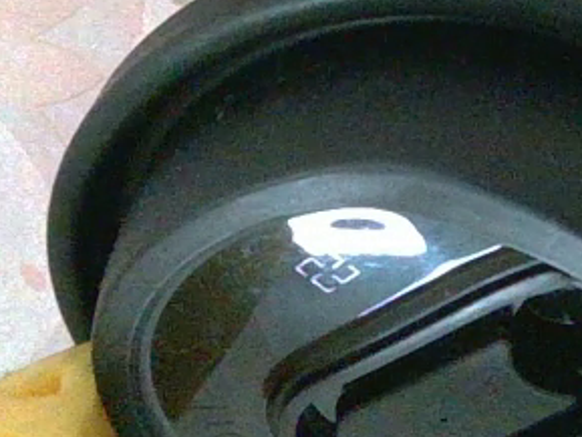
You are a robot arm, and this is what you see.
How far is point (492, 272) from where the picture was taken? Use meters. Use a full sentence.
In this image, the depth of point (492, 272) is roughly 0.071 meters.
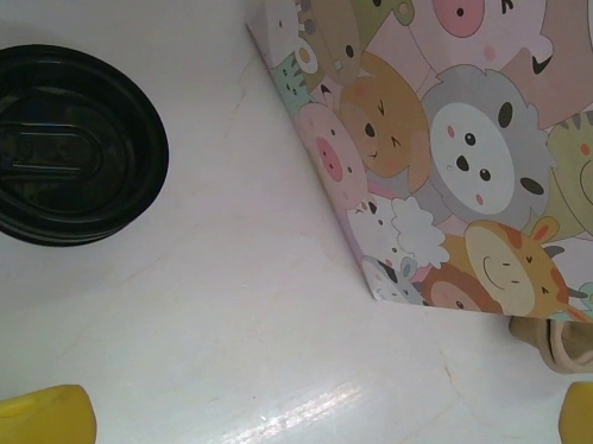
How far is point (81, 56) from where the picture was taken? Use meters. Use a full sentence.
In this image, the depth of point (81, 56) is roughly 0.226 meters.
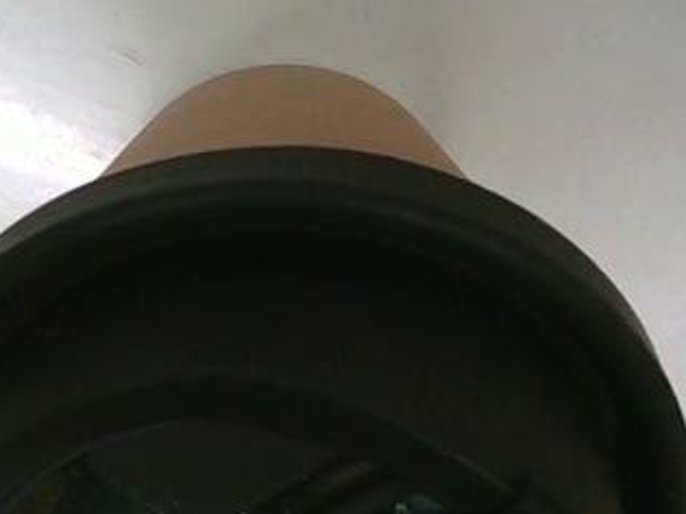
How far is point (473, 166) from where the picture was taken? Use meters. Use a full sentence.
In this image, the depth of point (473, 166) is roughly 0.173 meters.
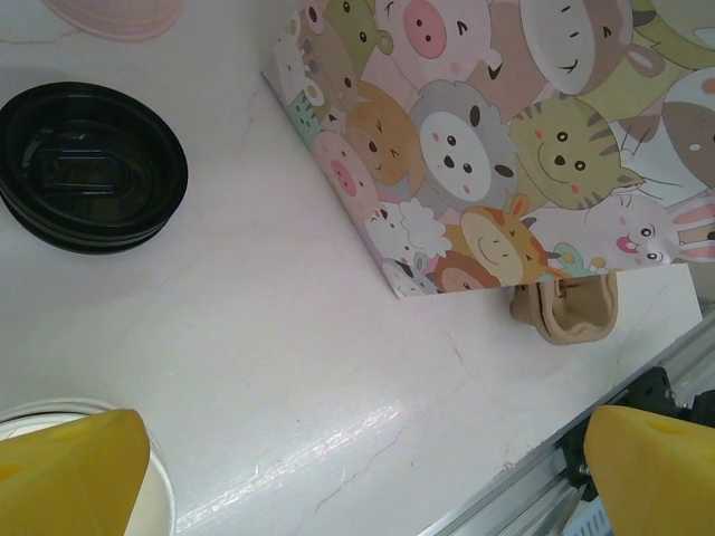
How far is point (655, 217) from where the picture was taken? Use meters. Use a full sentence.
In this image, the depth of point (655, 217) is roughly 0.169 meters.
